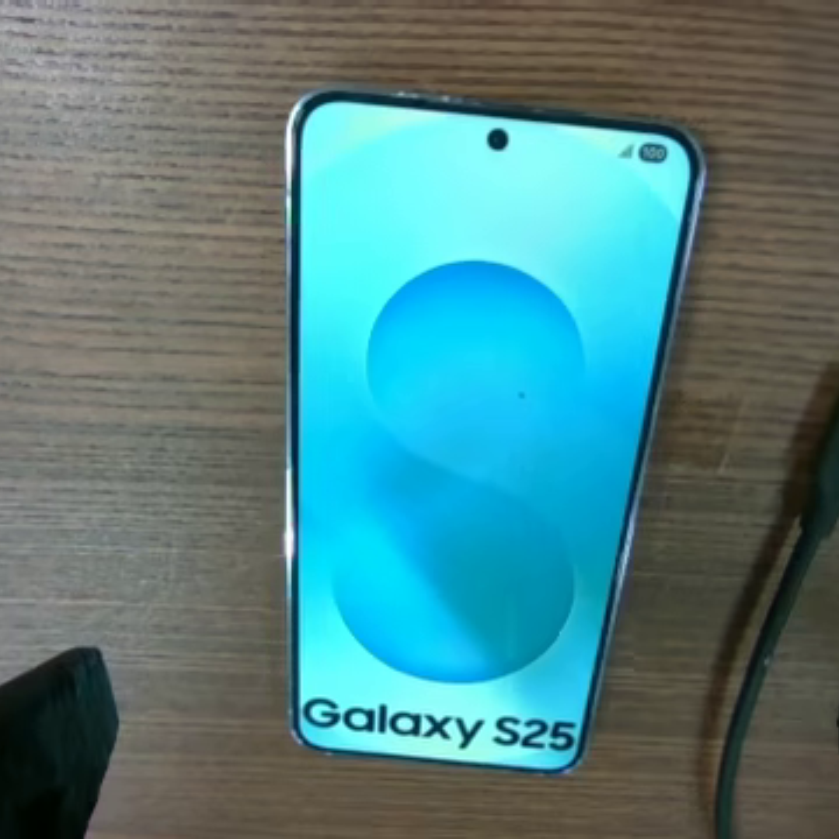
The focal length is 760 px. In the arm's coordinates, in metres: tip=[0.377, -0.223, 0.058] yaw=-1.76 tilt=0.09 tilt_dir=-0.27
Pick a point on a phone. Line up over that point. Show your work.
Phone: at (485, 420)
Where the gripper would land: (479, 486)
Error right in the image ~ 0.001 m
Error up in the image ~ 0.015 m
Image right, in the arm's axes = (cos(yaw), sin(yaw)) = (cos(-1.76), sin(-1.76)) = (-0.188, -0.982)
Image up, in the arm's axes = (-sin(yaw), cos(yaw)) = (0.982, -0.188)
Move = error right * image right + error up * image up = 0.001 * (-0.188, -0.982) + 0.015 * (0.982, -0.188) = (0.015, -0.004) m
New position = tip + move = (0.377, -0.223) + (0.015, -0.004) = (0.392, -0.227) m
Distance to move = sqrt(0.015**2 + (-0.004)**2) = 0.016 m
Lined up to begin with (within 0.02 m)? 0.016 < 0.02, so yes
